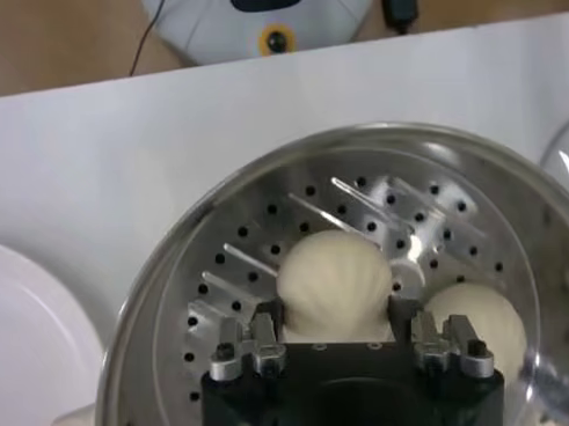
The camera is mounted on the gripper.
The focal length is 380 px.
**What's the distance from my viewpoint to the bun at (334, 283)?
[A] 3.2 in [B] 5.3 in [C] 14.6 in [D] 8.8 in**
D

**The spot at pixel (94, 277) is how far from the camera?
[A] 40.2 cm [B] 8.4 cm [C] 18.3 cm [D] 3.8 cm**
A

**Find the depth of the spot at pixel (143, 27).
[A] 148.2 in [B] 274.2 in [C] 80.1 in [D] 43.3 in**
D

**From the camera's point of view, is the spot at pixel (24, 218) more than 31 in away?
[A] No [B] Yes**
A

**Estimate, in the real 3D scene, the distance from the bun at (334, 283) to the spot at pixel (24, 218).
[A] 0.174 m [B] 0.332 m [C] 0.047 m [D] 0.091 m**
B

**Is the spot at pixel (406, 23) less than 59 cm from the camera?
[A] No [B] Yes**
A

